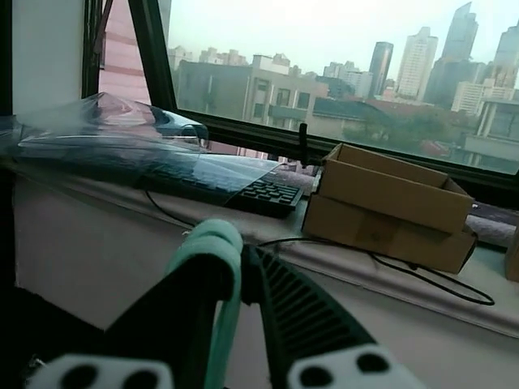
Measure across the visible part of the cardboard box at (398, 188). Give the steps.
Actual size ≈ 14.1 cm
Edge pixels: (324, 167), (469, 209)
Apparent size = √((469 - 324)² + (209 - 167)²) = 151 px
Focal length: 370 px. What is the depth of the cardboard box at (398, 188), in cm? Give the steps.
Distance from the camera = focal length · actual size / apparent size = 370 · 14.1 / 151 = 34.5 cm
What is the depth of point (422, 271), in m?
0.375
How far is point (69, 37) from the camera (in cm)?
60.9
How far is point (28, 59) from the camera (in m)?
0.558
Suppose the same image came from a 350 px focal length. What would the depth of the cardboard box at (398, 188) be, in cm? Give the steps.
Distance from the camera = focal length · actual size / apparent size = 350 · 14.1 / 151 = 32.7 cm
